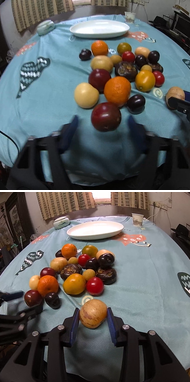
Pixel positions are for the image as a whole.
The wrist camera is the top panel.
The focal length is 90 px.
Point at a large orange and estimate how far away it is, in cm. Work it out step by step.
Pixel: (117, 91)
Endpoints: (105, 84), (129, 96)
Apparent size = sqrt((129 - 105)^2 + (96 - 84)^2) = 27 px
True size ≈ 3.8 cm
Distance from the camera = focal length * true size / apparent size = 90 * 3.8 / 27 = 12.7 cm
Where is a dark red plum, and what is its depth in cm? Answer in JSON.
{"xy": [106, 116], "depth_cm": 10.0}
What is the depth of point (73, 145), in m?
0.106
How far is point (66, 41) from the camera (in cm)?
28.8
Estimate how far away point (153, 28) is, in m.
0.419
